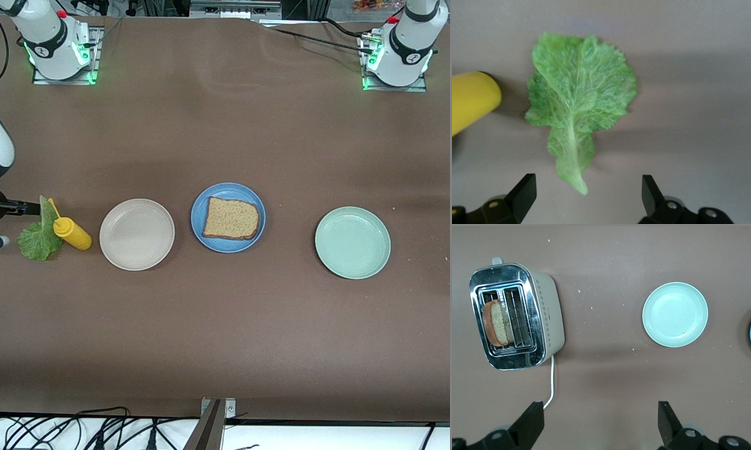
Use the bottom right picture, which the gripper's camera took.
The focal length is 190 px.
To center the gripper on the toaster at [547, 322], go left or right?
left
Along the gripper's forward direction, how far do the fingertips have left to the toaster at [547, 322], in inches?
13.0 inches
